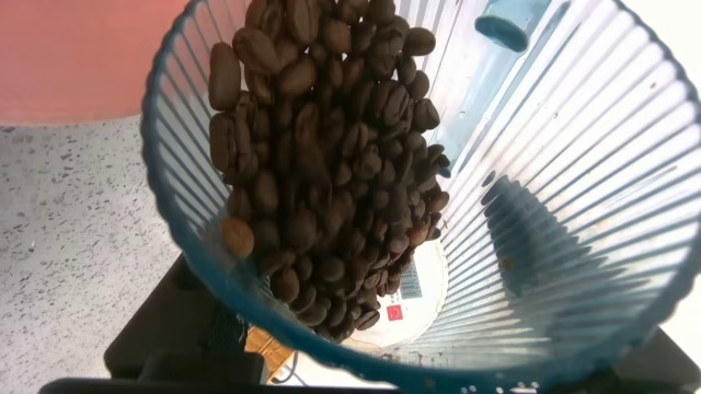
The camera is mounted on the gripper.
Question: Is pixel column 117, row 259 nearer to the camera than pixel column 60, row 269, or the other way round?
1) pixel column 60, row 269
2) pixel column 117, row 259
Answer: 1)

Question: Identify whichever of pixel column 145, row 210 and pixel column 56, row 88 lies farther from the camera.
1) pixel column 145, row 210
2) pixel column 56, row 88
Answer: 1)

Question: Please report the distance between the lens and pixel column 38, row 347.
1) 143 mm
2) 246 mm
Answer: 2)

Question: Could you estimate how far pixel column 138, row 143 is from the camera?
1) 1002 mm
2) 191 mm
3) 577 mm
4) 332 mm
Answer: 2)

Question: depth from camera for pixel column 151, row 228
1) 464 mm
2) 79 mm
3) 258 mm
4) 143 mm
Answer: 3)

